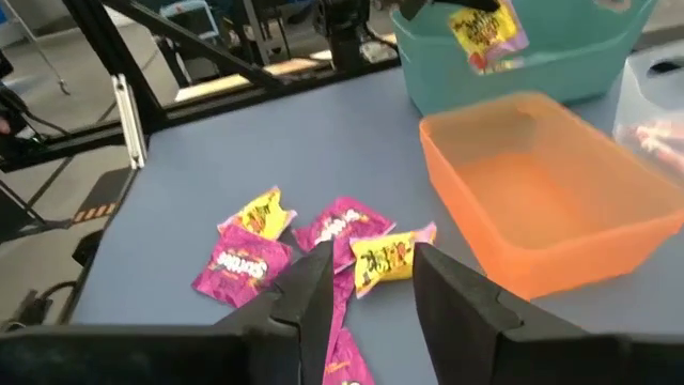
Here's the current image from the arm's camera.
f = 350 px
Query: If this image were projected onto a thin translucent screen, which side of the yellow candy packet at (383, 252) would the magenta packet at (250, 258) seem to be on, left or right, to someone standing beside the projector? Format: JSON
Result: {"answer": "left"}
Query: Seen from the reverse side of a transparent slide of this photo, which side of the magenta packet at (250, 258) is the yellow candy packet at (383, 252) on: right or left? Format: JSON
Result: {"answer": "left"}
